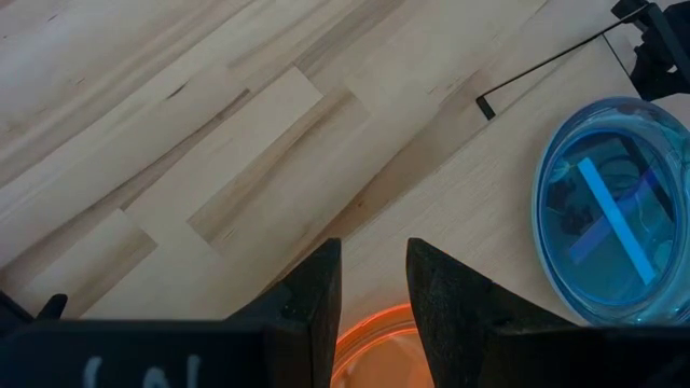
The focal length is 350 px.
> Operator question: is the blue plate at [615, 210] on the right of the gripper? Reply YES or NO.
YES.
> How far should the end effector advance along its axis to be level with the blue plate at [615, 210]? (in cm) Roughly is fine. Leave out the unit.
13
